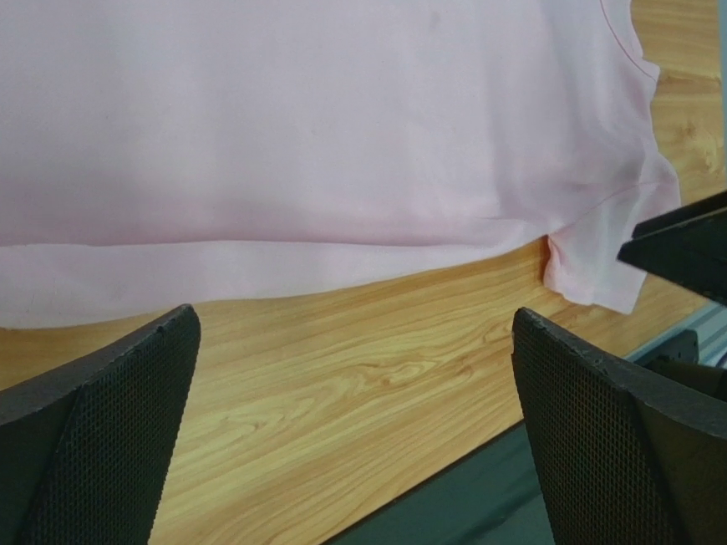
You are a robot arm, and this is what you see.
* **distance from fingertips to the pink t-shirt at pixel (254, 106):** 6.3 inches
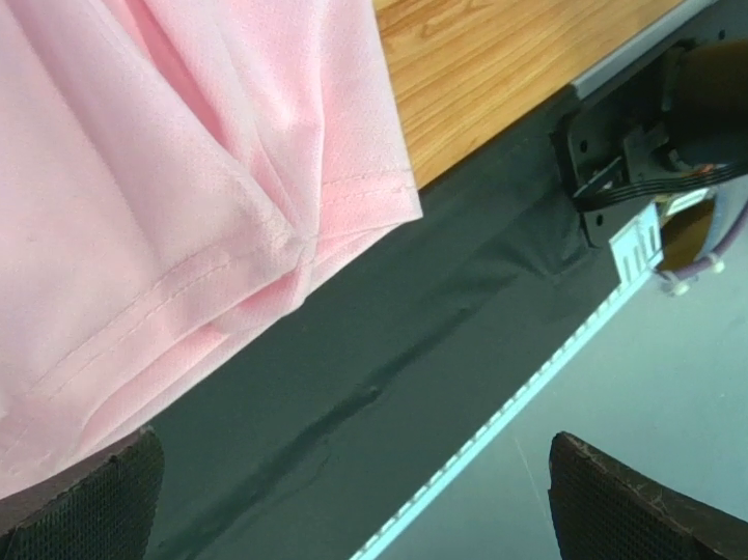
* **distance from fingertips to the black strip at pixel (369, 401):** 5.2 inches
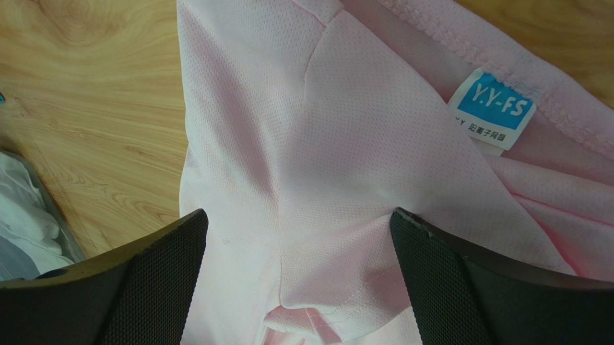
* **distance from fingertips to the folded sleeve at pixel (345, 287):** 1.9 inches
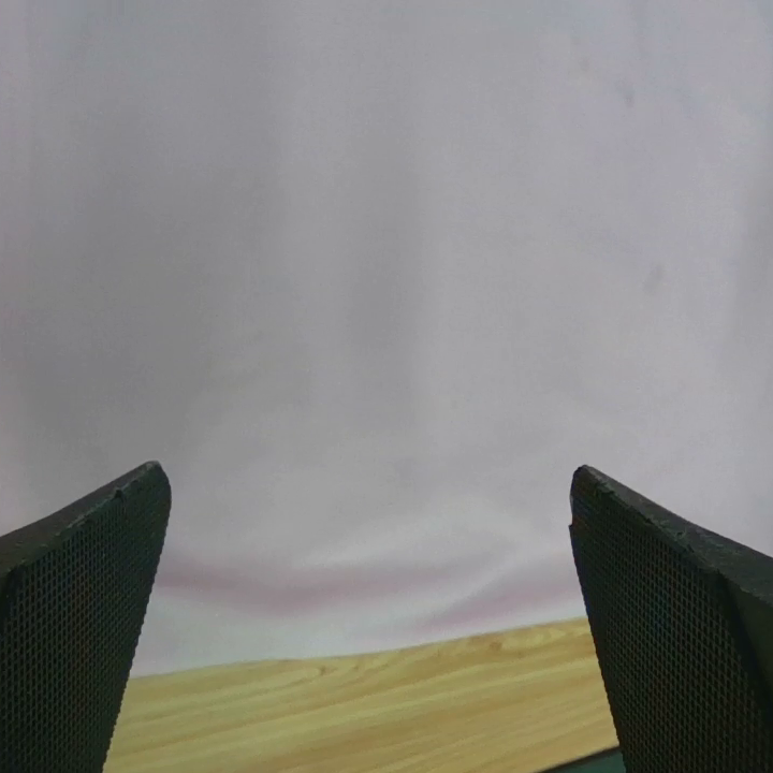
* **distance from fingertips to the pink shirt at pixel (400, 291):** 5.6 inches
